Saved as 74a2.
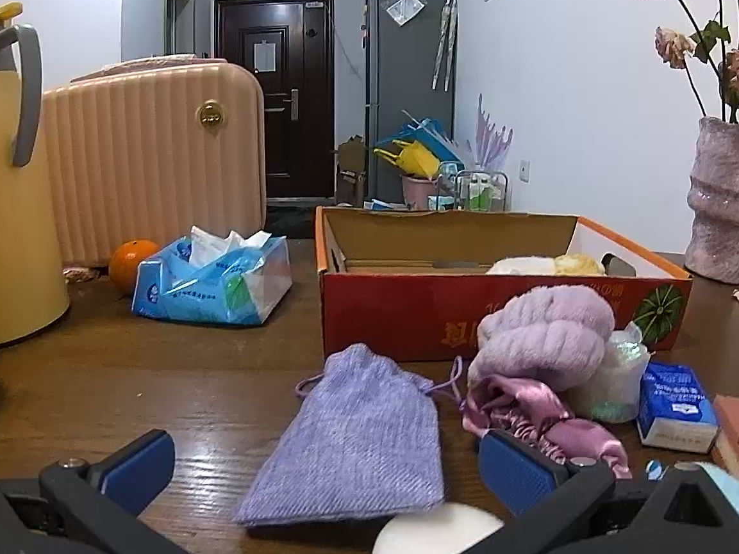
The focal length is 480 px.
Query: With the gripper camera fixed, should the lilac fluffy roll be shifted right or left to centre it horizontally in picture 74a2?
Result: left
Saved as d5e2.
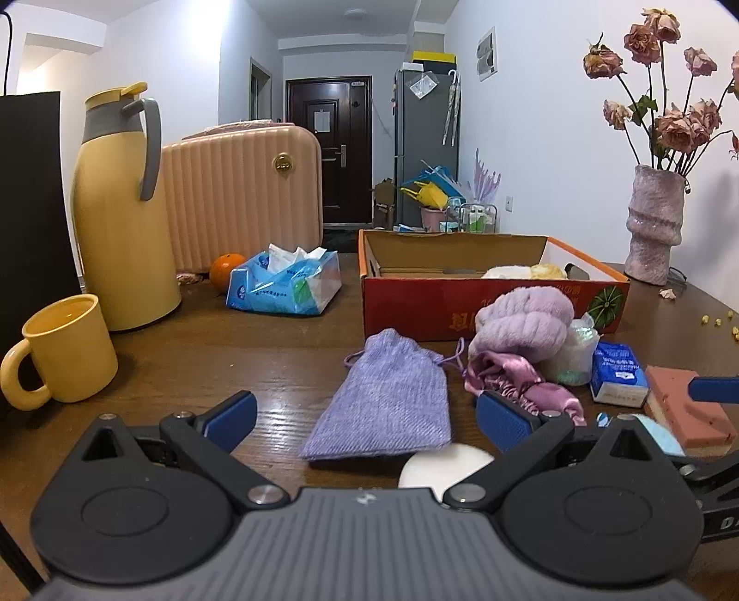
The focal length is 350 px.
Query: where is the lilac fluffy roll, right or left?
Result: right
